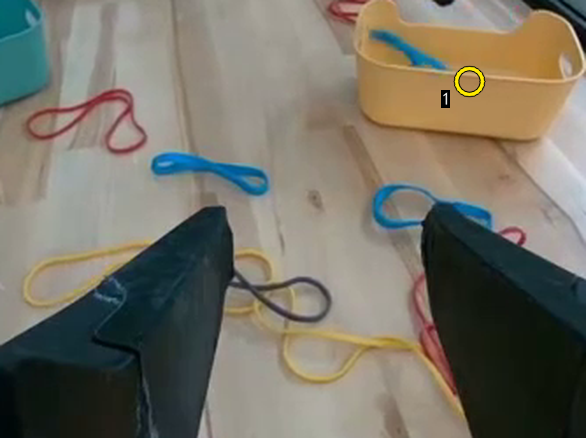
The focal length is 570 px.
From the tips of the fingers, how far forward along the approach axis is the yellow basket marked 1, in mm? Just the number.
265
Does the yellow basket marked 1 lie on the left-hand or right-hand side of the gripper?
right
